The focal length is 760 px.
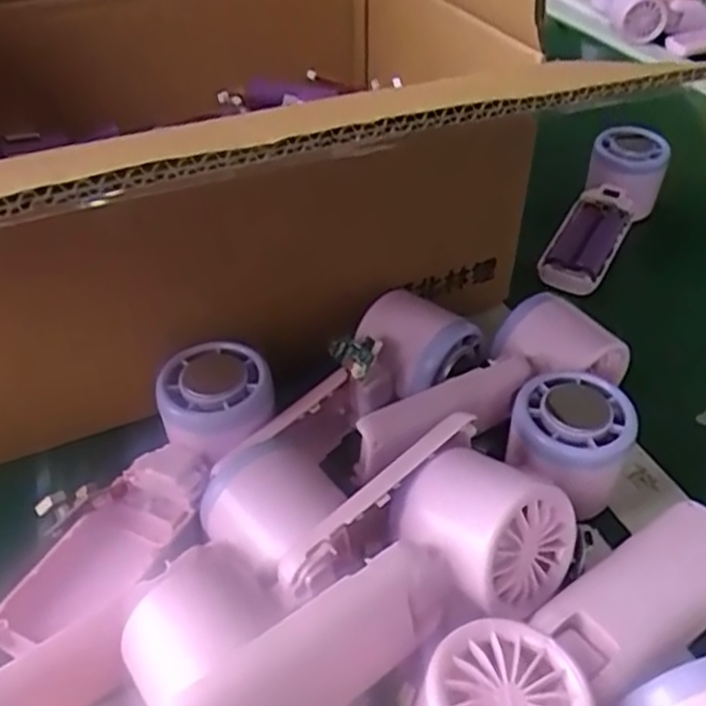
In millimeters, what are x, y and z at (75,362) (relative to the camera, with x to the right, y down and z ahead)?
(-131, 5, 361)

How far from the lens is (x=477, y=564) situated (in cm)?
28.0

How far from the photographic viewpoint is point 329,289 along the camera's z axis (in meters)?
0.40

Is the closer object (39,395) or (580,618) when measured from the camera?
(580,618)

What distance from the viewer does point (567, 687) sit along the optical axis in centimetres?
25.1

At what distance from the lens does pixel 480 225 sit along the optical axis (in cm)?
44.6

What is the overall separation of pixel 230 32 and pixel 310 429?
362 millimetres

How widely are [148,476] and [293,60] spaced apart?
51.0cm

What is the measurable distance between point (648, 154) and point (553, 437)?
1.056 ft

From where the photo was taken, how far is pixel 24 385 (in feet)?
1.20

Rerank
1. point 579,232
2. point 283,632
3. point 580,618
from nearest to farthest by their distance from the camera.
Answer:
point 283,632
point 580,618
point 579,232

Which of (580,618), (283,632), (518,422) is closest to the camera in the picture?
(283,632)

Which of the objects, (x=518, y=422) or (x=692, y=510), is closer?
(x=692, y=510)

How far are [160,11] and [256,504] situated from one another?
27.9cm

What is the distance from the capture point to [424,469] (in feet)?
1.01

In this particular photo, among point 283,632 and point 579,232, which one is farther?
point 579,232

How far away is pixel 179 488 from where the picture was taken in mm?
352

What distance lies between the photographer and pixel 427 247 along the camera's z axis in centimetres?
43.3

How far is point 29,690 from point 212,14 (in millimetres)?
449

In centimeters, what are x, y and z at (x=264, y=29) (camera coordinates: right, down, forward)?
(-7.8, -28.3, 66.3)

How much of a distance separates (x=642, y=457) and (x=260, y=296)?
21.5 cm

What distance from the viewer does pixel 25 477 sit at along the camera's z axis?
41.0cm

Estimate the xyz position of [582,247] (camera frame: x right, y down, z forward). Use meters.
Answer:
(0.163, -0.075, 0.540)
